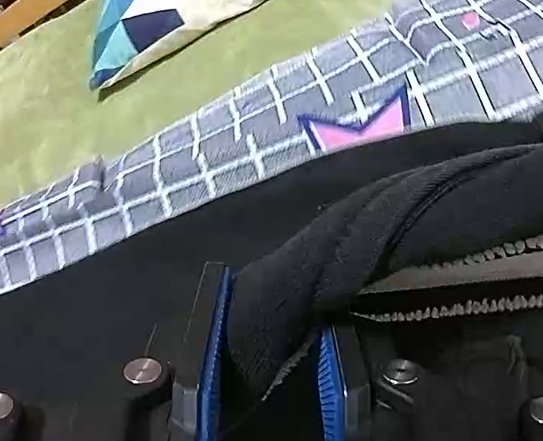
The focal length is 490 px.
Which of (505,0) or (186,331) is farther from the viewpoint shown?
(505,0)

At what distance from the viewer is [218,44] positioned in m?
0.53

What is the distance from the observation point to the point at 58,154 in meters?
0.57

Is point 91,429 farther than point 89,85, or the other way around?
point 89,85

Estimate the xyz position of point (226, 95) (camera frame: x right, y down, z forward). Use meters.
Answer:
(-0.043, -0.120, 0.456)

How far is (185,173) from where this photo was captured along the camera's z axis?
38.2cm

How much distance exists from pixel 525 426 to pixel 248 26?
533 millimetres

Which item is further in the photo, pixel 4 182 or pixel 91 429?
pixel 4 182

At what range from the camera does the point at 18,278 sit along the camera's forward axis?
1.443ft

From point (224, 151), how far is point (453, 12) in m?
0.23

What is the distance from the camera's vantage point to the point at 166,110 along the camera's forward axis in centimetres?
50.6

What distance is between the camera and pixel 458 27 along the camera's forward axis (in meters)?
0.35

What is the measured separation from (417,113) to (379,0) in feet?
0.65

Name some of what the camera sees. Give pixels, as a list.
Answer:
- pants [499, 186]

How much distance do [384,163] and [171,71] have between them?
35.4cm

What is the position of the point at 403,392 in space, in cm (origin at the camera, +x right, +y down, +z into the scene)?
(2.2, 3.0, 7.8)

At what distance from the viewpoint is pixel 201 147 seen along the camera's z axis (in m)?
0.39

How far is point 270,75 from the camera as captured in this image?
0.44m
